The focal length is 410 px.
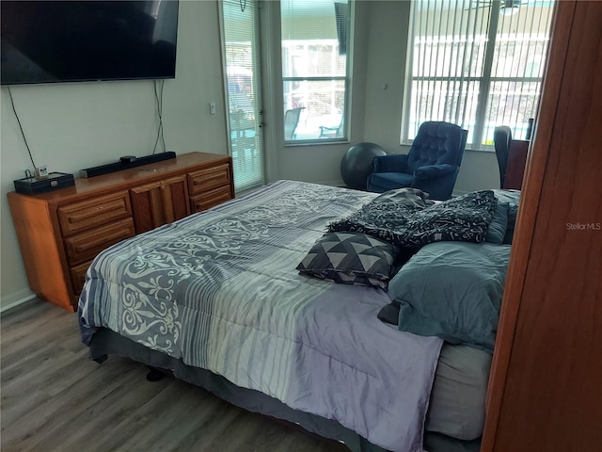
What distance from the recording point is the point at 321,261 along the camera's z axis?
168cm

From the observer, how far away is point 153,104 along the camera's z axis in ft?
11.8

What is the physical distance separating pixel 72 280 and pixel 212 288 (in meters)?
1.47

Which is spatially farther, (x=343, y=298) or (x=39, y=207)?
(x=39, y=207)

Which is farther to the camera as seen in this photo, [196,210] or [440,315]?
[196,210]

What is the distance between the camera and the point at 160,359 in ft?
6.17

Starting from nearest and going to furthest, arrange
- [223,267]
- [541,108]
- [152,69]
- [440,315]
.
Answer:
[541,108]
[440,315]
[223,267]
[152,69]

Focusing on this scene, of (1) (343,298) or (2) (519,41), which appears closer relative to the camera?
(1) (343,298)

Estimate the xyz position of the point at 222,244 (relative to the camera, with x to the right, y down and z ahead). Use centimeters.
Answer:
(-40, 9, 208)

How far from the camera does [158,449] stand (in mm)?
1667

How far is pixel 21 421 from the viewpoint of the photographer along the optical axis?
5.98 ft

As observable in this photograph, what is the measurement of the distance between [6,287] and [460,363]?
2849mm

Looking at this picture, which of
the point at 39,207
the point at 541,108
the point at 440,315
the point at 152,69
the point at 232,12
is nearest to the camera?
the point at 541,108

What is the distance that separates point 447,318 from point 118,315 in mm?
1424

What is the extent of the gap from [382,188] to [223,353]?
3.05 metres

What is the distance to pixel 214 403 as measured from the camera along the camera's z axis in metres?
1.90

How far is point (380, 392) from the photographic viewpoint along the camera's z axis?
4.44 feet

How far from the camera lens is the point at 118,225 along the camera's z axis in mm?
2869

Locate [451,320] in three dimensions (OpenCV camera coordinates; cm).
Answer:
(47, 30, 129)

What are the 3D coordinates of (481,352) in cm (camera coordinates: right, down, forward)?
(55, 39, 126)

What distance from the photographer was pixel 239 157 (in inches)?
186

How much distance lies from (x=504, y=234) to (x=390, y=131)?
3.70 metres

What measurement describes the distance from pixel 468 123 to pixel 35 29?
4.17 m
